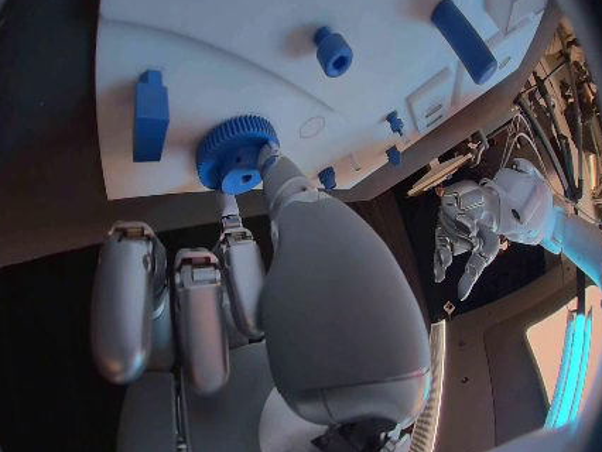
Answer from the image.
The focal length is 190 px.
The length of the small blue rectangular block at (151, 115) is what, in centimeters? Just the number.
3.1

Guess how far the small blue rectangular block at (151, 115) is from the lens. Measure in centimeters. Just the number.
5.3

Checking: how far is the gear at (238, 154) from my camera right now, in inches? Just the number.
4.3

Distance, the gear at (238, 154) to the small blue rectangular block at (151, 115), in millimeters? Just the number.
61

